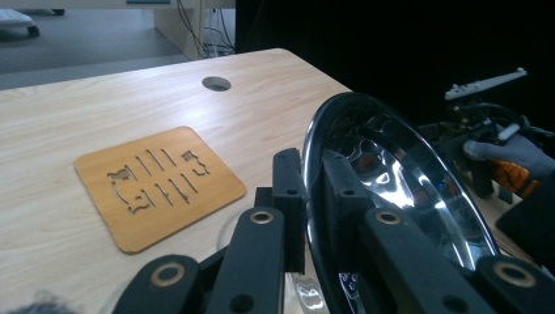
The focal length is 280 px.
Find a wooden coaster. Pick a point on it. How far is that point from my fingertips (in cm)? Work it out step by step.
Where the fingertips would meet: at (302, 175), depth ≈ 11.4 cm
Wooden coaster: at (159, 181), depth ≈ 31.1 cm
Ahead = object depth - fingertip depth = 31.1 - 11.4 = 19.7 cm
Right of the fingertips ≈ -14.1 cm
Down from the fingertips ≈ 1.9 cm
Total distance = sqrt(ahead^2 + right^2 + down^2) = sqrt(19.7^2 + (-14.1)^2 + 1.9^2) = 24.3 cm
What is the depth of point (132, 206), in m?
0.282
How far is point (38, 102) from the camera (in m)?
0.360
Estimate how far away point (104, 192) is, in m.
0.285
